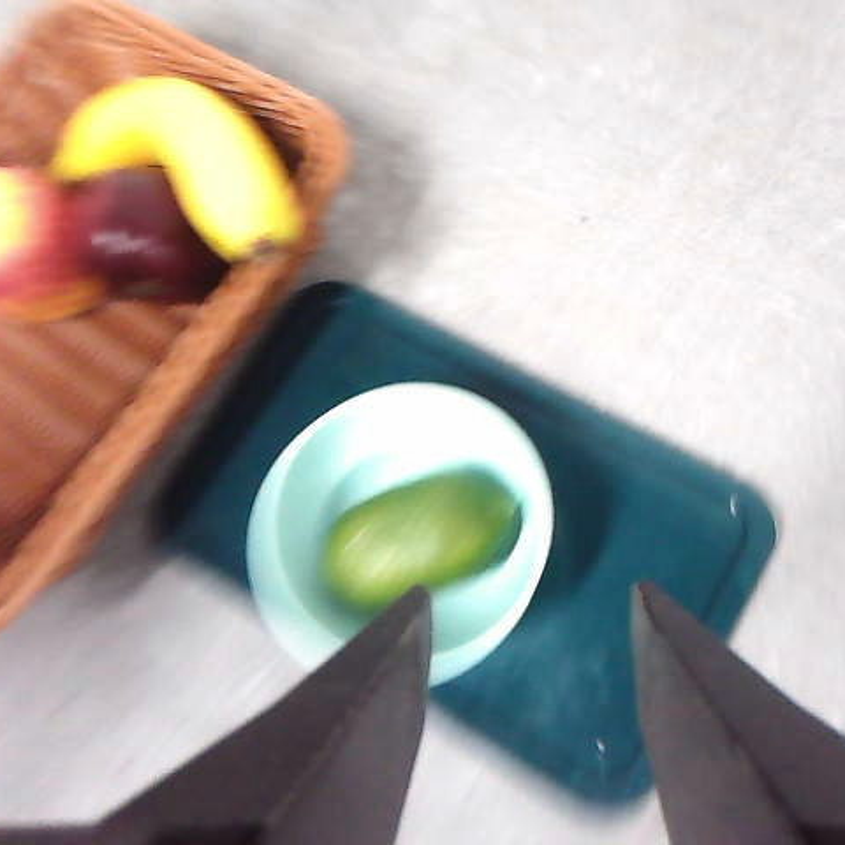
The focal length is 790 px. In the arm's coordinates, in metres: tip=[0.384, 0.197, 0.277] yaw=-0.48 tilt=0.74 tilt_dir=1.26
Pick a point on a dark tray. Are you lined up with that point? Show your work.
Dark tray: at (645, 511)
Spot straight below the gripper: (605, 677)
Error right in the picture ≈ 0.021 m
Error up in the picture ≈ 0.073 m
Picture right, in the arm's axes = (cos(yaw), sin(yaw)) = (cos(-0.48), sin(-0.48)) = (0.887, -0.462)
Picture up, in the arm's axes = (-sin(yaw), cos(yaw)) = (0.462, 0.887)
Move = error right * picture right + error up * picture up = 0.021 * (0.887, -0.462) + 0.073 * (0.462, 0.887) = (0.052, 0.055) m
New position = tip + move = (0.384, 0.197) + (0.052, 0.055) = (0.436, 0.252) m
Distance to move = sqrt(0.052^2 + 0.055^2) = 0.076 m
Lined up (within 0.02 m)? 0.076 >= 0.02, so no
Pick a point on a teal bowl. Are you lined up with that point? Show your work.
Teal bowl: at (402, 432)
Spot straight below the gripper: (605, 677)
Error right in the picture ≈ -0.085 m
Error up in the picture ≈ 0.100 m
Picture right, in the arm's axes = (cos(yaw), sin(yaw)) = (cos(-0.48), sin(-0.48)) = (0.887, -0.462)
Picture up, in the arm's axes = (-sin(yaw), cos(yaw)) = (0.462, 0.887)
Move = error right * picture right + error up * picture up = -0.085 * (0.887, -0.462) + 0.100 * (0.462, 0.887) = (-0.029, 0.128) m
New position = tip + move = (0.384, 0.197) + (-0.029, 0.128) = (0.355, 0.325) m
Distance to move = sqrt((-0.029)^2 + 0.128^2) = 0.131 m
Lined up (within 0.02 m)? 0.131 >= 0.02, so no
